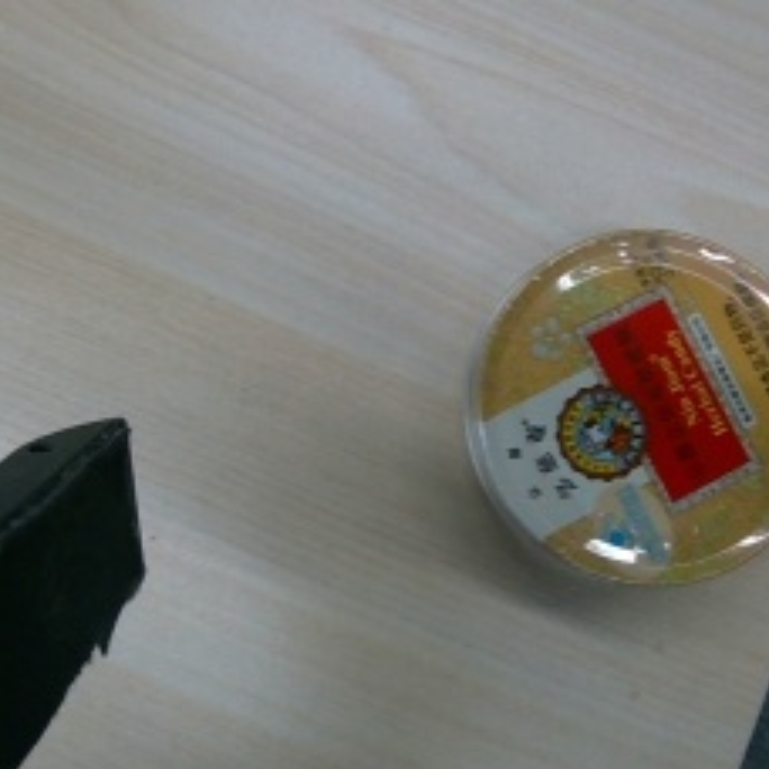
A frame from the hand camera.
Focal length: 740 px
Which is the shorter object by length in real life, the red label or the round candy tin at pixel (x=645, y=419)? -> The red label.
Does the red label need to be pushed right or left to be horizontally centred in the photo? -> Left.
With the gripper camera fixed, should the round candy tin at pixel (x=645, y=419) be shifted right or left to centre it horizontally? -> Left.
